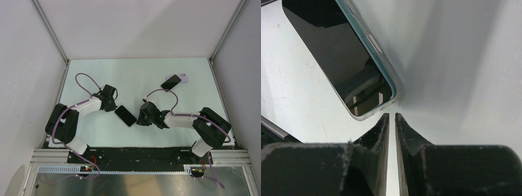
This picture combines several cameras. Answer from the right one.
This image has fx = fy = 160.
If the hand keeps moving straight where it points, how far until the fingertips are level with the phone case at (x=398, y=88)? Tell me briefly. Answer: 0.02 metres.
